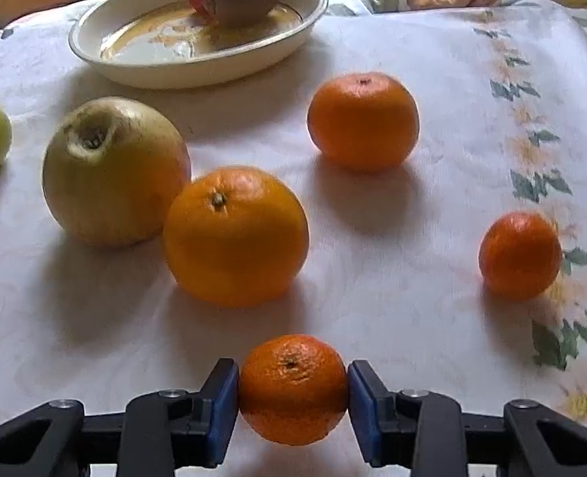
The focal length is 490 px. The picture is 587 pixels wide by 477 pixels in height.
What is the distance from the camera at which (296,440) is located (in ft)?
0.414

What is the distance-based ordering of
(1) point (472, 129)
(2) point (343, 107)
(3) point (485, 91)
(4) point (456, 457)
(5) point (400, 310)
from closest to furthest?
(4) point (456, 457), (5) point (400, 310), (2) point (343, 107), (1) point (472, 129), (3) point (485, 91)

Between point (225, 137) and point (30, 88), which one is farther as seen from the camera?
point (30, 88)

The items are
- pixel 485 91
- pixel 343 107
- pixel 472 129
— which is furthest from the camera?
pixel 485 91

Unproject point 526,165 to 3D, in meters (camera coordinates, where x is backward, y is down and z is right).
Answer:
(-0.254, -0.041, 0.129)

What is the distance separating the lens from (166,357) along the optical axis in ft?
0.614

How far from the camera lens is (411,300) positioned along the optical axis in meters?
0.201

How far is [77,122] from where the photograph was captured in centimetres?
20.0

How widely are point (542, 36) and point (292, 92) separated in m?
0.225

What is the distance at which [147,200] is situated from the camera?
0.205 m

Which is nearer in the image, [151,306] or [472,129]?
[151,306]

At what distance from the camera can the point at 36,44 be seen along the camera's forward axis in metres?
0.397

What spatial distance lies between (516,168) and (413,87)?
0.091 m

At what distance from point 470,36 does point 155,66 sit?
0.797ft

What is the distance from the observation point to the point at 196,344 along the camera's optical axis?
19.1 centimetres

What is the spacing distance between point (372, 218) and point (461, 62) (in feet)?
0.566

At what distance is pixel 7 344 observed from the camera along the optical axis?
19.2 centimetres

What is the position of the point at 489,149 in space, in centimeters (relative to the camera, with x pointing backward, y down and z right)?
(-26.4, -5.1, 11.0)

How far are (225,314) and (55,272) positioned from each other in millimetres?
88

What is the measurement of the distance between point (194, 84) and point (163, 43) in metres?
0.083

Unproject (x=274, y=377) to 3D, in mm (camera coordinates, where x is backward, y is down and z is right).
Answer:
(-124, 35, -5)

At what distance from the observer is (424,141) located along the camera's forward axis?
0.269m

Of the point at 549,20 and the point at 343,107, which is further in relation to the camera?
the point at 549,20
